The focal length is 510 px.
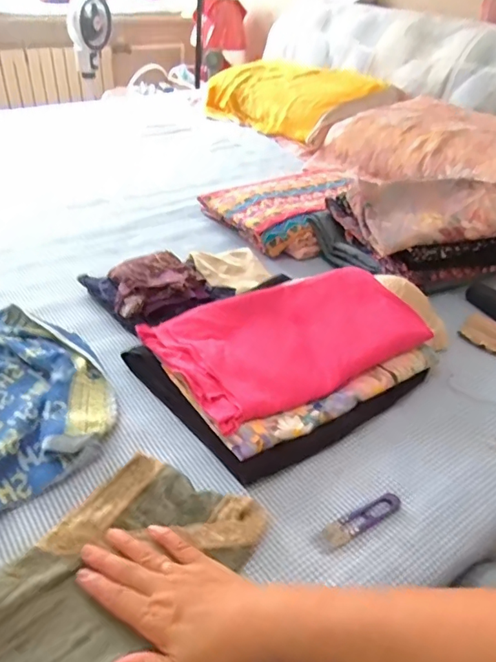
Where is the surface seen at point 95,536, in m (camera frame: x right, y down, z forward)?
(-0.136, 0.183, 0.456)

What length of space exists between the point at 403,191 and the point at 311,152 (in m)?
0.549

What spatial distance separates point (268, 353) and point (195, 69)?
2.108 metres

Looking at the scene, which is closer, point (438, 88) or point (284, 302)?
point (284, 302)

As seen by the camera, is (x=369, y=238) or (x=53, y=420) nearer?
(x=53, y=420)

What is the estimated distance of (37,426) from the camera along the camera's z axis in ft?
1.766

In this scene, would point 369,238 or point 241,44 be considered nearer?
point 369,238

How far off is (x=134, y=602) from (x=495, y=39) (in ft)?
4.963

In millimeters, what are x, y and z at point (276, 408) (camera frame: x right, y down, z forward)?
(32, 87, 572)

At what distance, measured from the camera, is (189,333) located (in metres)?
0.636

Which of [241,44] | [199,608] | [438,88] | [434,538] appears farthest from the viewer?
[241,44]

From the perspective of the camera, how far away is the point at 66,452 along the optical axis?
20.27 inches

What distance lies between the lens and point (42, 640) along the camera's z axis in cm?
38.4

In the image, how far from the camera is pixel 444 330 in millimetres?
736

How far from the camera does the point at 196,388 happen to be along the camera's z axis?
1.825ft

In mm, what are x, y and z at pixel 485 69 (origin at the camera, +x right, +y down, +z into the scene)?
(614, -676, 1322)

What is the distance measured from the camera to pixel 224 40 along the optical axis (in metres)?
2.351

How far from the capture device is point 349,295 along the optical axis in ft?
2.226

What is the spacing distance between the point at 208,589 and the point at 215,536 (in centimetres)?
6.9

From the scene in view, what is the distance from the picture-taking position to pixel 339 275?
28.11 inches

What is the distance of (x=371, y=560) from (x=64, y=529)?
0.913ft

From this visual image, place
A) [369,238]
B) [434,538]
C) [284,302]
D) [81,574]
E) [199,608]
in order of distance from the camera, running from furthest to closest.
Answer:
[369,238] → [284,302] → [434,538] → [81,574] → [199,608]

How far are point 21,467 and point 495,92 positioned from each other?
1445 millimetres
